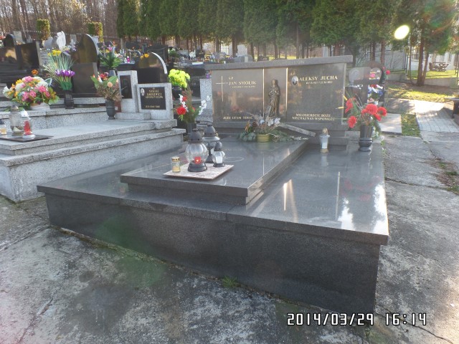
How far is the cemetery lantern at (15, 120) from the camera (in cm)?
310.0
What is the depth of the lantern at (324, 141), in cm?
344.6
